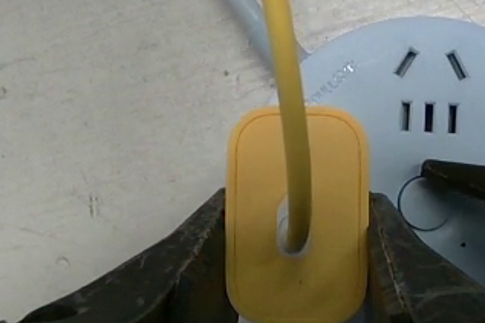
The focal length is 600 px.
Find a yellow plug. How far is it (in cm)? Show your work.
Position in the image: (312, 287)
Edge pixels: (225, 217), (367, 217)
Size in pixels = 367 - 225 = 142 px
True size ≈ 2.8 cm
Depth = focal length · true size / size in pixels = 600 · 2.8 / 142 = 11.8 cm
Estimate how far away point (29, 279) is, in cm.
18.4
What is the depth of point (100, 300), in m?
0.081
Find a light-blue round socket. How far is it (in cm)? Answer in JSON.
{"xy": [438, 88], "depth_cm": 16.0}
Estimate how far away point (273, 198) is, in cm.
11.7
